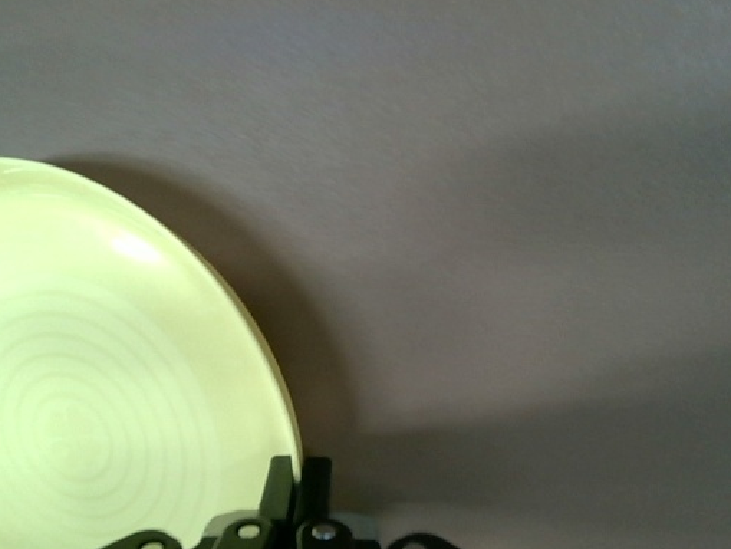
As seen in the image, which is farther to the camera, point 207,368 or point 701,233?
point 207,368

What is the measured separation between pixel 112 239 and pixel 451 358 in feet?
0.335

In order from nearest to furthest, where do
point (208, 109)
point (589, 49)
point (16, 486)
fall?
point (589, 49)
point (208, 109)
point (16, 486)

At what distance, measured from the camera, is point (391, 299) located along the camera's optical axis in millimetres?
153

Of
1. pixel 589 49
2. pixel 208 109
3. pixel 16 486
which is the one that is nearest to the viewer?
pixel 589 49

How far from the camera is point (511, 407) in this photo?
0.499 ft

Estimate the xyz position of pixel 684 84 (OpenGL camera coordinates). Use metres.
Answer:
(0.073, 0.043, -0.131)

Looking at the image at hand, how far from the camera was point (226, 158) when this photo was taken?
155mm

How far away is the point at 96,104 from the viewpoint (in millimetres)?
160

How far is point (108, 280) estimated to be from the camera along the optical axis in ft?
0.530

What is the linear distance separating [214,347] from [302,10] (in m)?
0.094

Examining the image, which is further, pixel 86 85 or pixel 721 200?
pixel 86 85

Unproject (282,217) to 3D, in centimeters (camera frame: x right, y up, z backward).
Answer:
(-2.3, 1.6, -15.5)

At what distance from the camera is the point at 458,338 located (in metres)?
0.152

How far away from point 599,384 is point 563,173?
56 millimetres

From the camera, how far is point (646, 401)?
0.145 m

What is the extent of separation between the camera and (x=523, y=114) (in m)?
0.138

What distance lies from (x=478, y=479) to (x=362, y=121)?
10.4 cm

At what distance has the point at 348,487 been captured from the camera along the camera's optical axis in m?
0.165

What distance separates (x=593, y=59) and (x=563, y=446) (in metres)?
0.099

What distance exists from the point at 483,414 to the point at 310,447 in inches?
2.05

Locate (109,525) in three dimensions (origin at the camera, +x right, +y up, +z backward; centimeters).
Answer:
(-8.7, -8.5, -18.2)

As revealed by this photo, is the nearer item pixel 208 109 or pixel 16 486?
pixel 208 109
